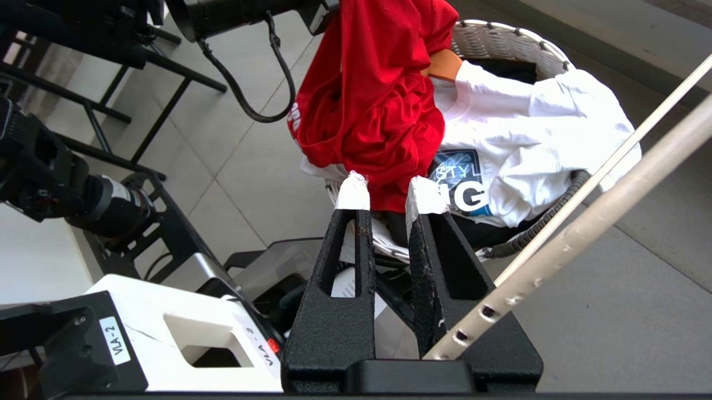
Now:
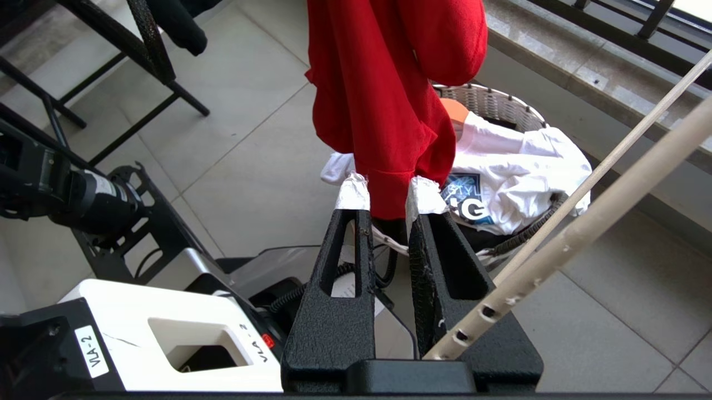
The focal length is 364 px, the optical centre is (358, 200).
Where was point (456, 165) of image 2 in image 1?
[445, 142]
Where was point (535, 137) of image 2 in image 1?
[548, 90]
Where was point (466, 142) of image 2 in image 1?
[464, 103]
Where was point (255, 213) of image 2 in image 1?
[280, 191]
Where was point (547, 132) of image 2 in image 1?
[564, 80]
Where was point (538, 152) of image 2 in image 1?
[552, 111]
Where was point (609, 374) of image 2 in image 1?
[692, 361]
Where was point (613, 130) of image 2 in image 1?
[698, 40]
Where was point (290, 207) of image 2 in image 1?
[311, 181]
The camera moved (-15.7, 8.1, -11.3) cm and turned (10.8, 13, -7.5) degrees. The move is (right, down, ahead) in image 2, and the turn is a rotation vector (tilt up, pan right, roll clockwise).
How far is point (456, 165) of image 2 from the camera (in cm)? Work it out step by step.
In image 1: (445, 142)
Lens distortion: small
Without the rotation = (445, 142) rotated by (-10.8, -13, 7.5) degrees = (362, 218)
Shift in x = 362 - 456 = -94 px
Pixels from centre = 362 - 358 = 4 px
Depth = (focal length · move right - pixels from centre · move ahead) / shift = (364 · (-15.7) - 4 · (-11.3)) / (-94) = (-5714.8 - (-45.2)) / (-94) = -5669.6 / (-94) = 60.3 cm
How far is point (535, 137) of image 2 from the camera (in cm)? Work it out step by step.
In image 1: (548, 90)
Lens distortion: small
Without the rotation = (548, 90) rotated by (-10.8, -13, 7.5) degrees = (455, 185)
Shift in x = 455 - 535 = -80 px
Pixels from centre = 455 - 358 = 97 px
Depth = (focal length · move right - pixels from centre · move ahead) / shift = (364 · (-15.7) - 97 · (-11.3)) / (-80) = (-5714.8 - (-1096.1)) / (-80) = -4618.7 / (-80) = 57.7 cm
